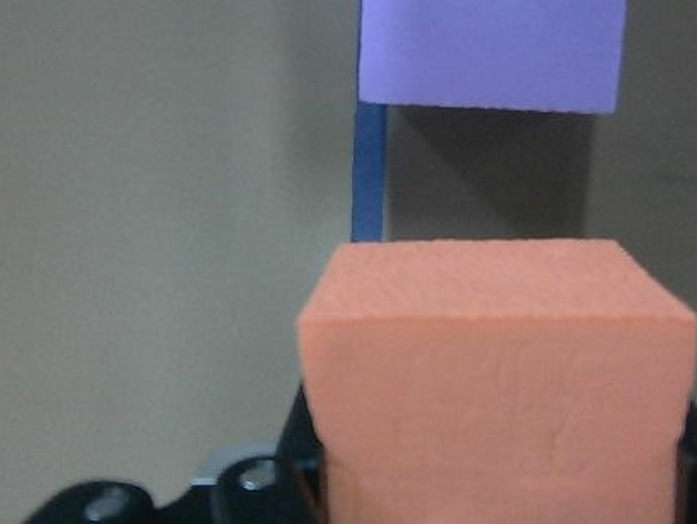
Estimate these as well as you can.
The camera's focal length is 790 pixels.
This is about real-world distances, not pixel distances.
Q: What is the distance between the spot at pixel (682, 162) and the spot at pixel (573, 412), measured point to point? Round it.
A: Roughly 5 in
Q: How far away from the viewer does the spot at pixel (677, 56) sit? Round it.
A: Roughly 8 in
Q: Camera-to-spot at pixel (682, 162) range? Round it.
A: Roughly 9 in
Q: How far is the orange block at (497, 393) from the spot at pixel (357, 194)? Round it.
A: Roughly 5 in
